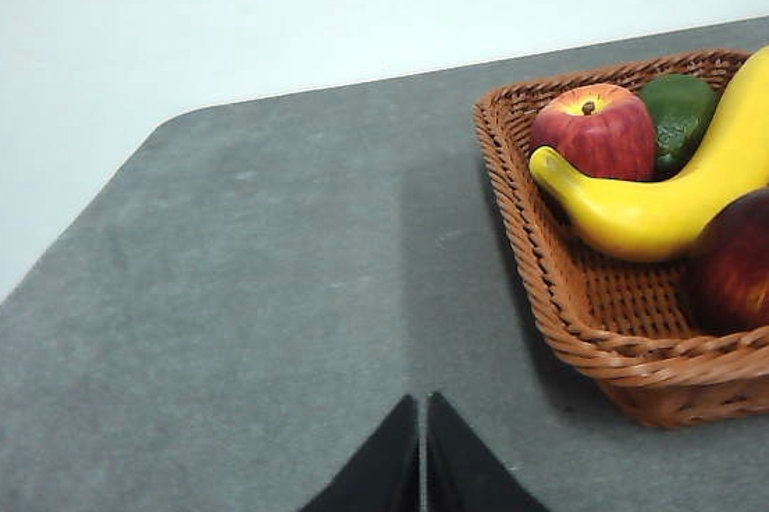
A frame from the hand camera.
If a curtain were drawn across the photo starting from the right edge, would the banana near (x=690, y=177) be hidden before the centre is? yes
To place a caption next to the banana near (x=690, y=177) outside the gap between the banana near (x=690, y=177) and the gripper, should it sit to the left or right of the banana near (x=690, y=177)? right
